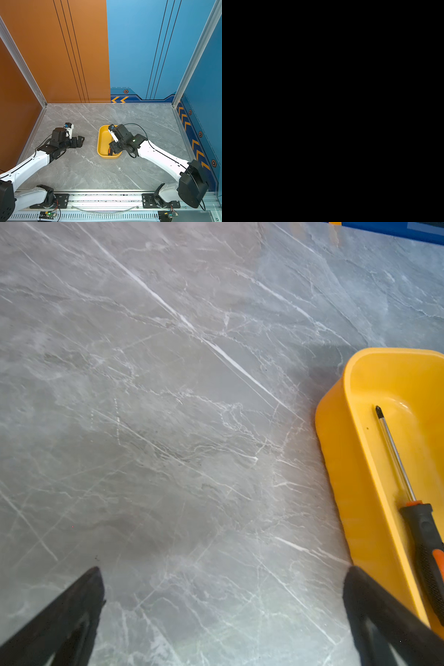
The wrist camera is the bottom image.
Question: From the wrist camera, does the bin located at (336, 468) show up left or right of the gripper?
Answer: right

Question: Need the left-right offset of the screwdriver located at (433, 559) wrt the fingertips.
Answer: 18.1 cm right

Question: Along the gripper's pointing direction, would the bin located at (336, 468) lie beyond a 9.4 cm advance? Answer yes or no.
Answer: yes

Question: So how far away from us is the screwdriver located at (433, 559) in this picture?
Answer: 21.8 cm

